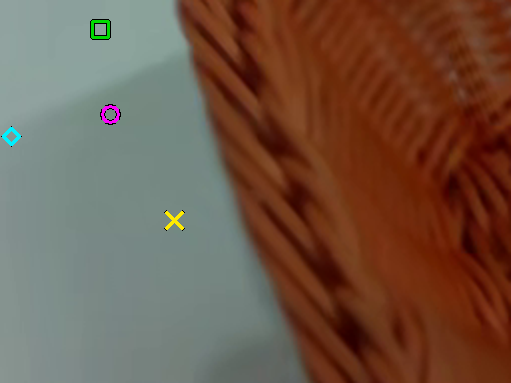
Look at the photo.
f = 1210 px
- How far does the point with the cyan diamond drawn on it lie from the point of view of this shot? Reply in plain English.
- Maybe 33.7 centimeters.
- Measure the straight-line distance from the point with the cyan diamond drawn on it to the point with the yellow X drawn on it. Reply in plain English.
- 5.6 centimeters
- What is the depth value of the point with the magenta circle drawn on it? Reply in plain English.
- 33.5 centimeters from the camera.
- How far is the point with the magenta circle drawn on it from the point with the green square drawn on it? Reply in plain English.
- The distance is about 3.0 centimeters.
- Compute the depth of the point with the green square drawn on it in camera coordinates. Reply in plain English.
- Somewhere near 35.0 centimeters.
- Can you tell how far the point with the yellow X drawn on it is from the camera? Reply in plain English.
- About 31.5 centimeters from the camera.
